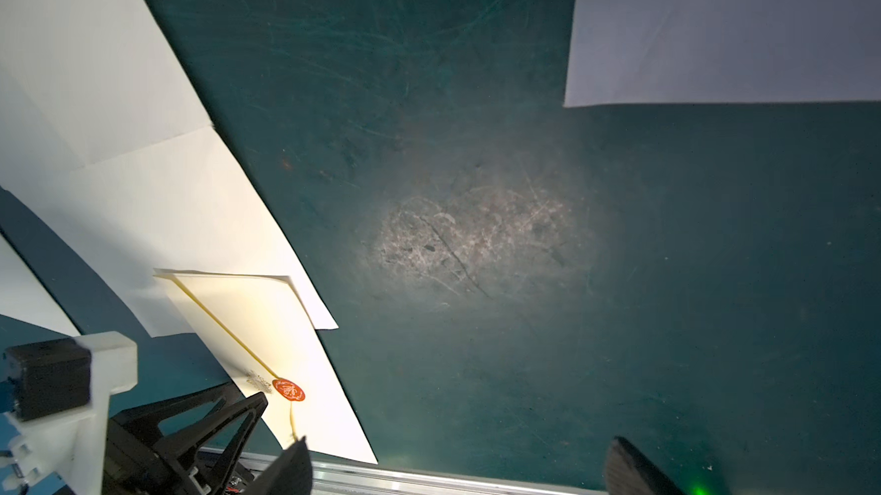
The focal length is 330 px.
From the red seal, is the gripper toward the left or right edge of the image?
right
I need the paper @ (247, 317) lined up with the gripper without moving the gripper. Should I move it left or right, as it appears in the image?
right
